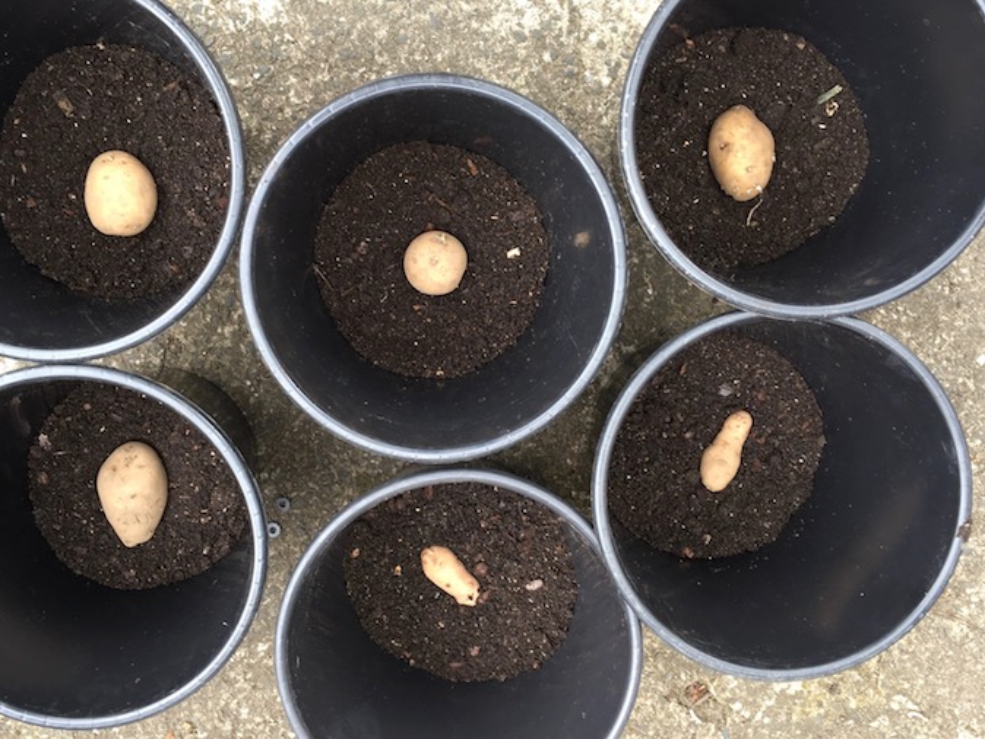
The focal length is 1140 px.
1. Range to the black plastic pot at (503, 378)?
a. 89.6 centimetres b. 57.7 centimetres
a.
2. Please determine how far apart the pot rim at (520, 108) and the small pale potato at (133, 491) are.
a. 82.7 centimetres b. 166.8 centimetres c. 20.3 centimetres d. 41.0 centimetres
d.
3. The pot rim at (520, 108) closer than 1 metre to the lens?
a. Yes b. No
a.
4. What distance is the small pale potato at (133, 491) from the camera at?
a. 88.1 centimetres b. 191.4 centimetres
a.
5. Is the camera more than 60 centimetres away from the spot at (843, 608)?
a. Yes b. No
a.
